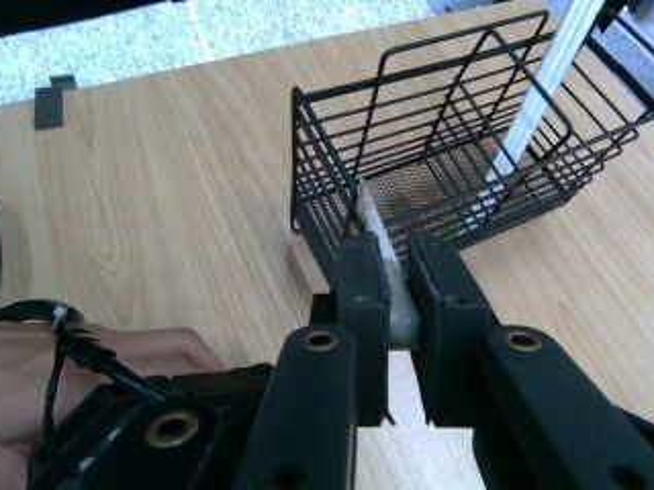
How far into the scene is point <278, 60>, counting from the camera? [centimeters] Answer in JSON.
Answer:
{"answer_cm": 42.5}
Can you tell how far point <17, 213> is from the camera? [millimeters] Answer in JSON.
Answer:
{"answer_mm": 334}
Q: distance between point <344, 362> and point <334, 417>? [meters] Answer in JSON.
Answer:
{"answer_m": 0.011}
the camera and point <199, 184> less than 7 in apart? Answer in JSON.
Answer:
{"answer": false}
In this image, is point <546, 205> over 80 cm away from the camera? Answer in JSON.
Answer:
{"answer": false}
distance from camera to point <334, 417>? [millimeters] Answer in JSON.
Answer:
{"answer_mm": 55}
